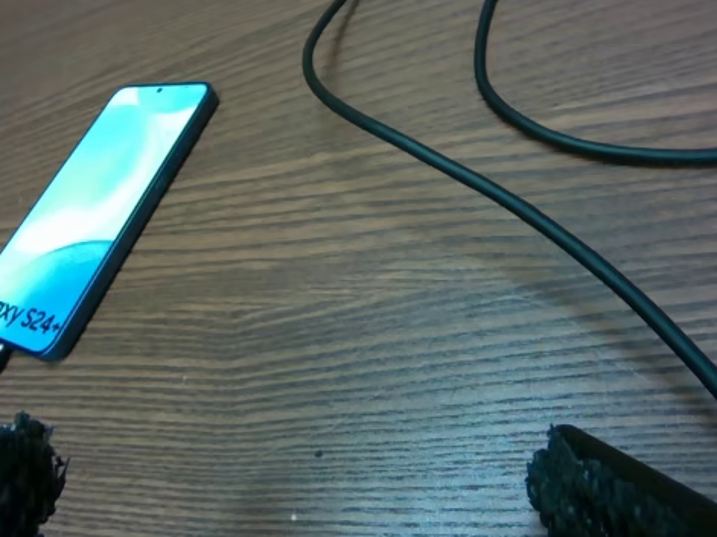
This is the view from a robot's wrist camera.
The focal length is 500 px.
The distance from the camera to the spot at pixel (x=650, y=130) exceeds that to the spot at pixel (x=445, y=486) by 41 mm.
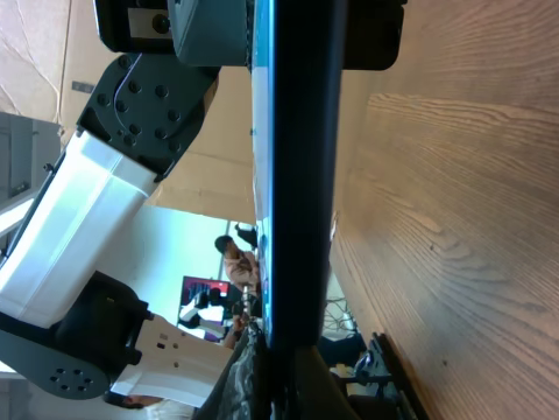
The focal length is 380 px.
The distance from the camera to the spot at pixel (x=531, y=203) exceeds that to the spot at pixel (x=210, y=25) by 224 mm.
